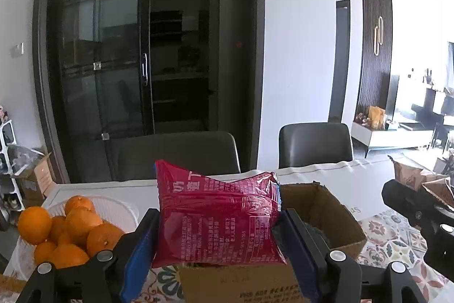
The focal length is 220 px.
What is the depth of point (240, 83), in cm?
159.6
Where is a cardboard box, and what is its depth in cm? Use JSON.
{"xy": [226, 292], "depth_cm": 22.2}
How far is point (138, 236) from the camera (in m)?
0.082
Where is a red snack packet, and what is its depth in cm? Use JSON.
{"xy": [212, 222], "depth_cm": 9.3}
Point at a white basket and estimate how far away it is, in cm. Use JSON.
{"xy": [117, 212], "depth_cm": 41.4}
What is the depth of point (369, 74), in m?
2.340
